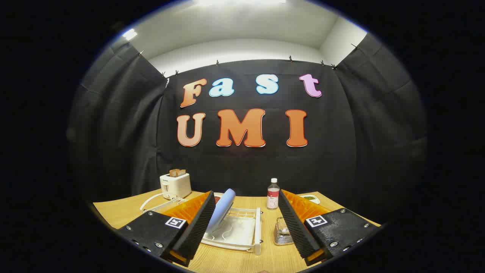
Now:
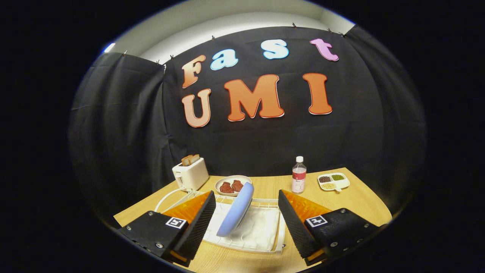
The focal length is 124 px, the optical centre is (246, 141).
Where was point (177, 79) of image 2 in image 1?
[176, 97]
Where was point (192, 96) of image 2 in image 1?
[187, 117]
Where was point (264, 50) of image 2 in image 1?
[258, 85]
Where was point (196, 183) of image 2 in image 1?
[180, 194]
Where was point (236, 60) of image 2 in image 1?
[232, 90]
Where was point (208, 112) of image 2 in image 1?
[199, 134]
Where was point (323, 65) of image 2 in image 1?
[305, 101]
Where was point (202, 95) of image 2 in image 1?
[197, 118]
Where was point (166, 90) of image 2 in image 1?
[164, 105]
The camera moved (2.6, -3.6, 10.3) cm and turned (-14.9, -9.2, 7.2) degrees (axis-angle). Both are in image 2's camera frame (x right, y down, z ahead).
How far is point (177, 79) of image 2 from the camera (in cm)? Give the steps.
Same point in image 1: (176, 97)
Lens distortion: too large to triangulate
Depth by eye ≈ 84.1 cm
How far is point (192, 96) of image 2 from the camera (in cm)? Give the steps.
Same point in image 1: (187, 117)
Lens distortion: too large to triangulate
Depth by eye ≈ 82.0 cm
